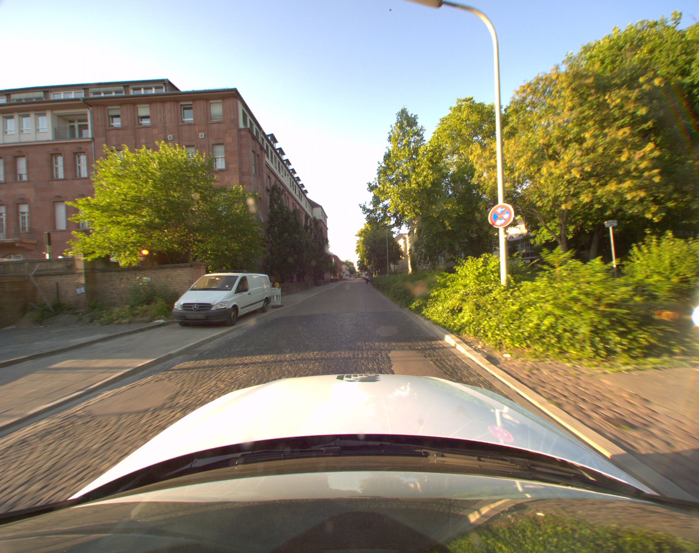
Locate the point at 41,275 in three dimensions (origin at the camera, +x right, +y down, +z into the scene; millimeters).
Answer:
(-14344, 26, 11981)

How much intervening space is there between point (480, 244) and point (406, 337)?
1769 inches

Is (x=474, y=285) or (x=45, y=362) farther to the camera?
(x=474, y=285)

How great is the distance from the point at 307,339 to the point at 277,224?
72.9 ft

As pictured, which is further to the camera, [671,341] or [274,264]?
[274,264]

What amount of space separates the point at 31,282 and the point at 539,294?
1894 cm

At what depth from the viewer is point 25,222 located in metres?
23.9

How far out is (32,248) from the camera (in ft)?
76.0

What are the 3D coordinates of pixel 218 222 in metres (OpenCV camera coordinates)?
(-6.36, -2.42, 12.25)

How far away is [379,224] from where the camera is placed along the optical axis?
23.1 meters

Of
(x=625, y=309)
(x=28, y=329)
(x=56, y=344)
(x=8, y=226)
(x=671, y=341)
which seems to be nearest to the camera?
(x=671, y=341)

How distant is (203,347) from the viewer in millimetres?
7069

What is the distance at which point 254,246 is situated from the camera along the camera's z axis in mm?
15255

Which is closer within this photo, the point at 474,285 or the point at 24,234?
the point at 474,285

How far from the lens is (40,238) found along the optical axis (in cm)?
2339

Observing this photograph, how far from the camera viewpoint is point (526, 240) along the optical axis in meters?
34.6

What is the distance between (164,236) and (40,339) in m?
6.34

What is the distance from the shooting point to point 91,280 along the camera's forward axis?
11.6 m

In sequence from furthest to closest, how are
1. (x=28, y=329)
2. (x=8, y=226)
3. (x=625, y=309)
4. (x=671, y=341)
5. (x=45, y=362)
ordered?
(x=8, y=226) → (x=28, y=329) → (x=45, y=362) → (x=625, y=309) → (x=671, y=341)

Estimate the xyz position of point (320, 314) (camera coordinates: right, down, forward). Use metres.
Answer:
(-1.53, 1.77, 11.87)

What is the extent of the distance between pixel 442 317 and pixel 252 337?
5.68 meters

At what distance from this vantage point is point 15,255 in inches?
920

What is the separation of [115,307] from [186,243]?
423 cm
